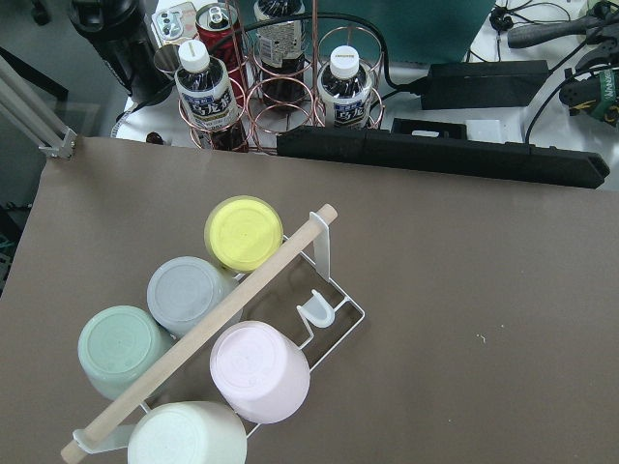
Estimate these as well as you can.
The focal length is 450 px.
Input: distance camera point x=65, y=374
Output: ~18.6 inches.
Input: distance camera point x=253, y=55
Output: ~23.7 inches.
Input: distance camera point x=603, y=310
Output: ~19.2 inches.
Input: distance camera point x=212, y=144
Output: ~23.3 inches.
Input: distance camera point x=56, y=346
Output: ~19.0 inches.
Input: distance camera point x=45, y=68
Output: ~64.9 inches.
